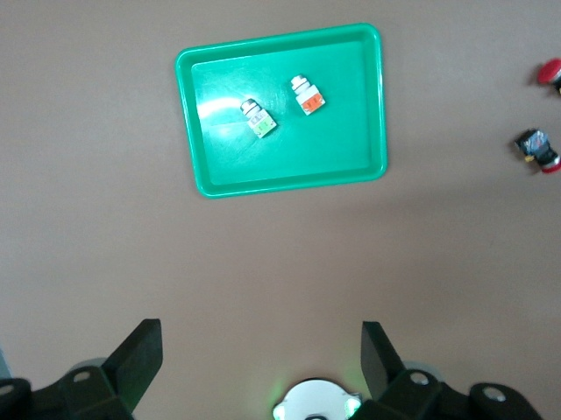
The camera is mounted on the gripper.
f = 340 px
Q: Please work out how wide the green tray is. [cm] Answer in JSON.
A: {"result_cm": 33.7}
